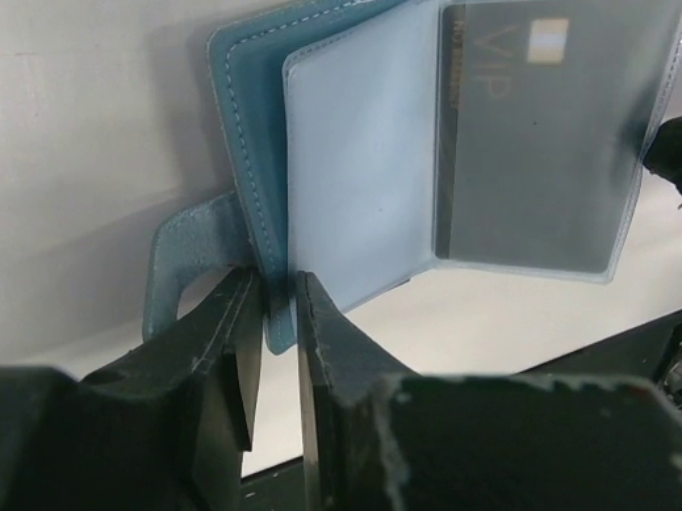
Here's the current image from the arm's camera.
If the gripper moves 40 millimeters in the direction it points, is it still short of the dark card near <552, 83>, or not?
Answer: No
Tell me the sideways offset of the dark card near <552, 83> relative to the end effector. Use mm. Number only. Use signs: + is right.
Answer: 70
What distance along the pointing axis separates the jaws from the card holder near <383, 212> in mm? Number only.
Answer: 14
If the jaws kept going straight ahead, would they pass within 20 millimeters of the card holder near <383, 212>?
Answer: No
